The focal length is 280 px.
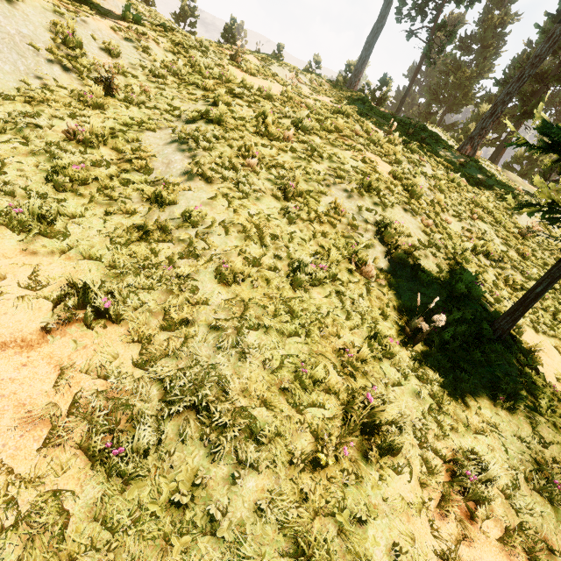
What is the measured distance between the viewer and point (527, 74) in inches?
576

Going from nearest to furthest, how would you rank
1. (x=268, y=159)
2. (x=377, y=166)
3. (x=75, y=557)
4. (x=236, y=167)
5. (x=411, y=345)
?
(x=75, y=557) → (x=411, y=345) → (x=236, y=167) → (x=268, y=159) → (x=377, y=166)

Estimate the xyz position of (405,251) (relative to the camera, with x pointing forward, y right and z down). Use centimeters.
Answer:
(570, 254, -60)

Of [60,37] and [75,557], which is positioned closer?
[75,557]

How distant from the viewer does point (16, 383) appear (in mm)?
2510

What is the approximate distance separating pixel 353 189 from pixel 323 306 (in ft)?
11.9

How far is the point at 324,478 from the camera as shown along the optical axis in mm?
2611

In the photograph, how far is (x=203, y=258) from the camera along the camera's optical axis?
4.01 meters

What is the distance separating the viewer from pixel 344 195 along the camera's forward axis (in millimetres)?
6566

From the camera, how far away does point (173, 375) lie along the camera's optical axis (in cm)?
287

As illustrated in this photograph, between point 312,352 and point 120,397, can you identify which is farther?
point 312,352

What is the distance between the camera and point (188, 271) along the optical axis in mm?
3756

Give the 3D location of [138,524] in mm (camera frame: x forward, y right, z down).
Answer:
(2129, -1081, 1853)

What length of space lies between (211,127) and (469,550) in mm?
7884

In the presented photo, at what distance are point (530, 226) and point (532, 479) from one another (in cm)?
1275

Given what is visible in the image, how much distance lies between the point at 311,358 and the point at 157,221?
3035 millimetres

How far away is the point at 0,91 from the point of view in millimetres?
5500

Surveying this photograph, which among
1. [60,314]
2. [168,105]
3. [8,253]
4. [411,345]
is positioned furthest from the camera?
[168,105]

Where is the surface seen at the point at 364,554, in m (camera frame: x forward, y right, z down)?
(2.36, 0.70, 2.30)

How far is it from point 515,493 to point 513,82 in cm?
2010

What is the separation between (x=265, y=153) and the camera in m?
6.42

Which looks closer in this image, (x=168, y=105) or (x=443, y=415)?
(x=443, y=415)

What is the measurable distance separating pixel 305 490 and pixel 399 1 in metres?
41.9
